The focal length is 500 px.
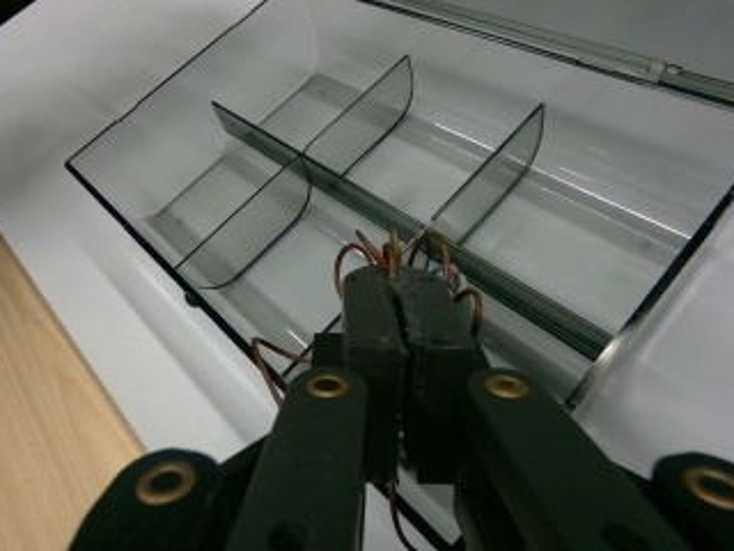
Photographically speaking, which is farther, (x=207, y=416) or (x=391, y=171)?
(x=391, y=171)

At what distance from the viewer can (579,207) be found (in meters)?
0.17

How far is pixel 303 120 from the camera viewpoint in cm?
22.6

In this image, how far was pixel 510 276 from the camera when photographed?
0.16m

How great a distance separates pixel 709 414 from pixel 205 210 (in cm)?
18.8

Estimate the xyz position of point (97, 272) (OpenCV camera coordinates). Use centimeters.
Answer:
(-11.7, -0.1, 21.1)

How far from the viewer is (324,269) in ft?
0.59

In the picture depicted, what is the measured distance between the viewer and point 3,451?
200 millimetres

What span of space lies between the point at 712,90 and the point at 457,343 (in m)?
0.10

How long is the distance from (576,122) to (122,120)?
6.66 inches

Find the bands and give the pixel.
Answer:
[393, 262]

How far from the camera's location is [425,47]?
0.18 m

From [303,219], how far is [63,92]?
216 millimetres

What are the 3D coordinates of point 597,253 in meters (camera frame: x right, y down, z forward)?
(0.073, -0.007, 0.161)

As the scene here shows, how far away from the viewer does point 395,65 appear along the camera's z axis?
0.625ft

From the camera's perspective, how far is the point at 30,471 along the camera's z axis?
0.630 feet

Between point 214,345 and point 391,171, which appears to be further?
point 391,171

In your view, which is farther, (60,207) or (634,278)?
(60,207)
